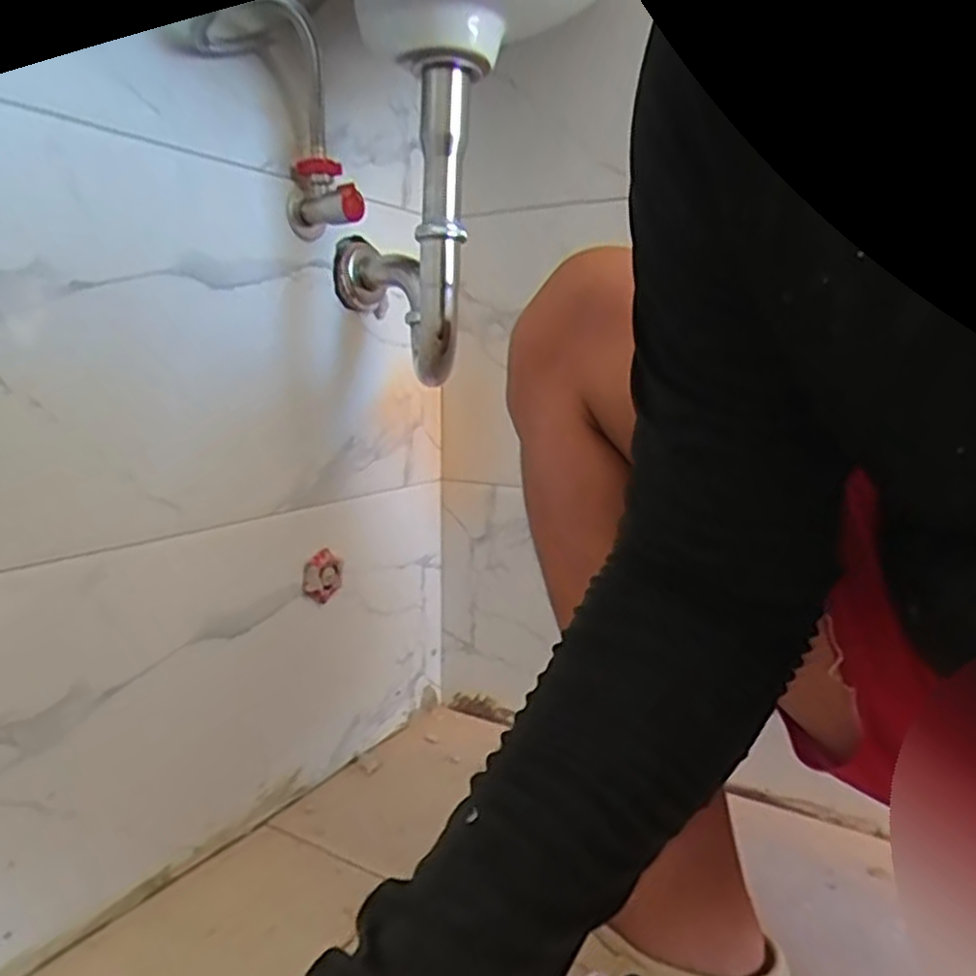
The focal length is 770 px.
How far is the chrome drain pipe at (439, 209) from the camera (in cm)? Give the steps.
Edge pixels: (450, 57), (422, 384)
Physical span ≈ 28.8 cm
Apparent span = √((450 - 422)² + (384 - 57)²) = 328 px
Distance from the camera = focal length · physical span / apparent span = 770 · 28.8 / 328 = 67.6 cm
